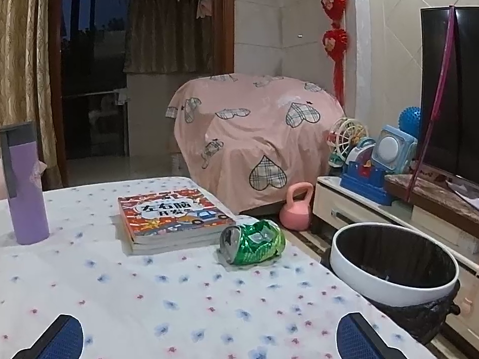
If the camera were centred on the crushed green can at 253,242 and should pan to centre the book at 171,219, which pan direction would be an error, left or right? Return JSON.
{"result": "right"}
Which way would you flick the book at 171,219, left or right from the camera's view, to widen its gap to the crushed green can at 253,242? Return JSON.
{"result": "left"}
